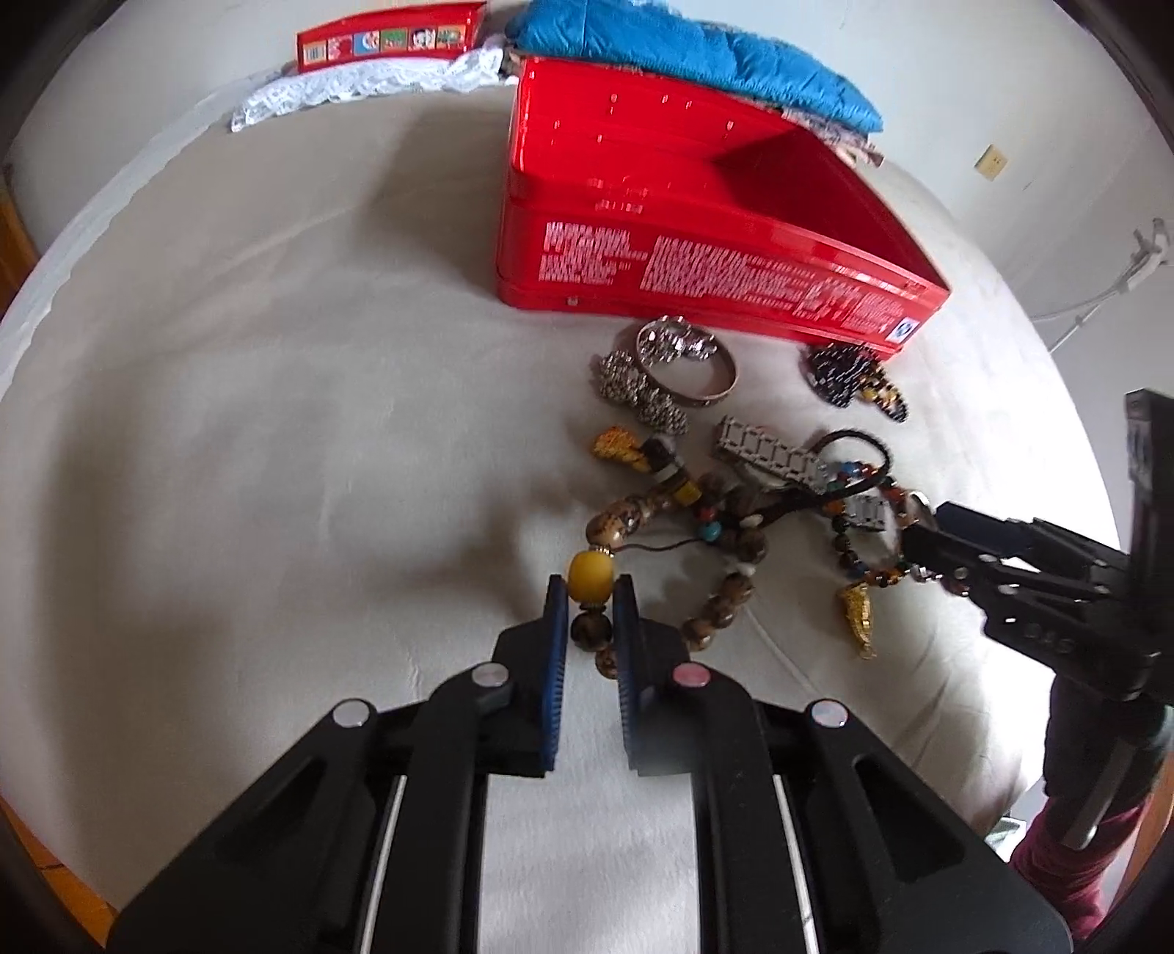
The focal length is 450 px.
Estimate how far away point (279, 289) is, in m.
0.171
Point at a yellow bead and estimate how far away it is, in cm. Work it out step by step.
Pixel: (593, 568)
Edge pixels: (590, 550), (590, 605)
Size in pixels = 605 - 550 = 55 px
Actual size ≈ 1.5 cm
Depth = focal length · actual size / size in pixels = 450 · 1.5 / 55 = 12.3 cm
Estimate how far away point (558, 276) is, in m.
0.174
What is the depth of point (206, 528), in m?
0.122
